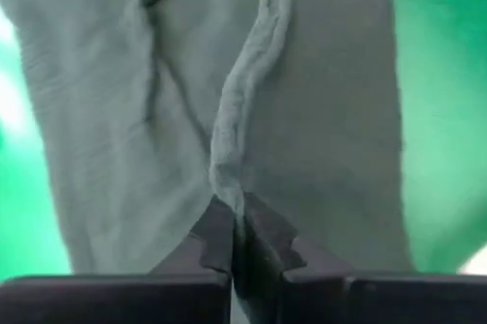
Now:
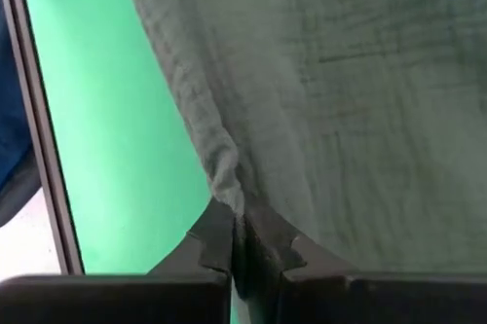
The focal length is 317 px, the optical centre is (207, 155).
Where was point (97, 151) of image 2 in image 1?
hidden
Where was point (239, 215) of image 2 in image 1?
on the gripper
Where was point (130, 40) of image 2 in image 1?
[37, 212]
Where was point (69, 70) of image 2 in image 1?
[2, 233]
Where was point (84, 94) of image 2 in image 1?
[12, 251]
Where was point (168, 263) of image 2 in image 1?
on the gripper
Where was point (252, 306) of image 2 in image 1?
on the gripper
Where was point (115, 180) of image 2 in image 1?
hidden
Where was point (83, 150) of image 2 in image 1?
hidden
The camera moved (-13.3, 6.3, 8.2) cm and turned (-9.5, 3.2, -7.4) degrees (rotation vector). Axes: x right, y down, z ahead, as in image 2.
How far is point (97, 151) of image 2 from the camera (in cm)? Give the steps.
Match in image 1: hidden, so can't triangulate
Estimated depth: about 23.3 cm
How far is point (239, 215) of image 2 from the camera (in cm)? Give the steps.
Match in image 1: it moves with the camera, so can't triangulate
Estimated depth: about 8.9 cm
